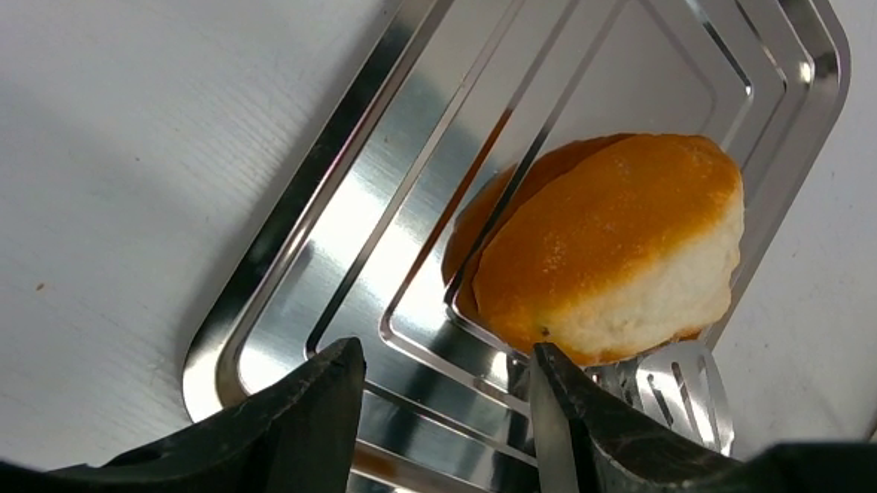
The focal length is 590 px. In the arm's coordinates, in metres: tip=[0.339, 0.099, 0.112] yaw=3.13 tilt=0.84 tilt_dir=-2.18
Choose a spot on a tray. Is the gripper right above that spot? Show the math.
Tray: at (533, 37)
Where the gripper would land: (321, 285)
Error right in the image ≈ 0.099 m
Error up in the image ≈ 0.101 m
Image right, in the arm's axes = (cos(yaw), sin(yaw)) = (cos(3.13), sin(3.13)) = (-1.000, 0.012)
Image up, in the arm's axes = (-sin(yaw), cos(yaw)) = (-0.012, -1.000)
Move = error right · image right + error up · image up = 0.099 · (-1.000, 0.012) + 0.101 · (-0.012, -1.000) = (-0.100, -0.100) m
Goal = tip + move = (0.339, 0.099) + (-0.100, -0.100) = (0.239, -0.001) m
Length of the move = √((-0.100)² + (-0.100)²) = 0.141 m
Lined up (within 0.02 m)? 0.141 ≥ 0.02, so no
